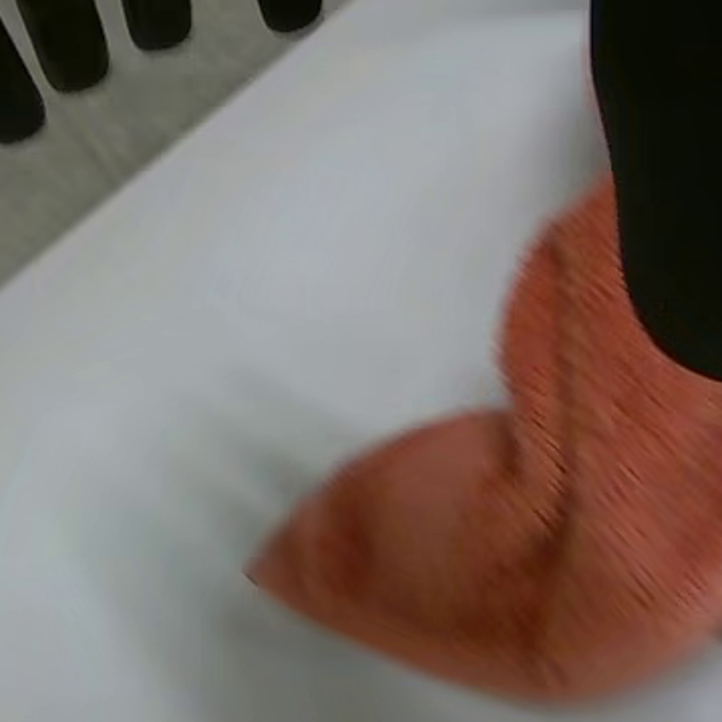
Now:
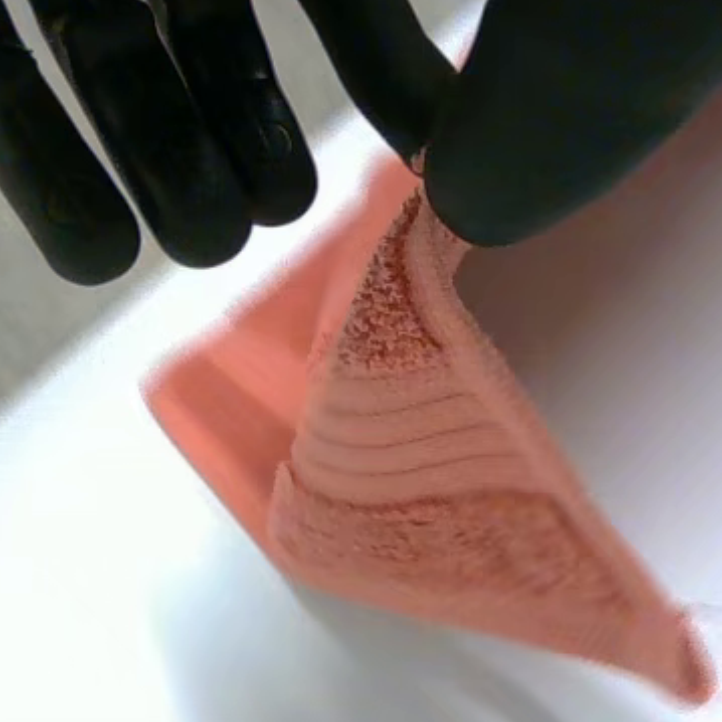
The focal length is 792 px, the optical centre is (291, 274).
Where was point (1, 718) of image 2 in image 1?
out of view
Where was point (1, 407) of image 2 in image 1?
out of view
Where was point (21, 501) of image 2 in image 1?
out of view
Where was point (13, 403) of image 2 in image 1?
out of view
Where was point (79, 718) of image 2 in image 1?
out of view
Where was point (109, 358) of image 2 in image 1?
out of view
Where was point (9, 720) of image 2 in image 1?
out of view
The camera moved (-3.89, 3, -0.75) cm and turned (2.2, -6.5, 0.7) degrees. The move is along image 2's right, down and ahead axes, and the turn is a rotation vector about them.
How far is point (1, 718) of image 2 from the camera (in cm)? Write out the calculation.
Same point in image 1: out of view, so can't triangulate
Estimated depth ≈ 36.3 cm
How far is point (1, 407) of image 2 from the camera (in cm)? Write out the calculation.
Same point in image 1: out of view, so can't triangulate
Estimated depth ≈ 58.4 cm
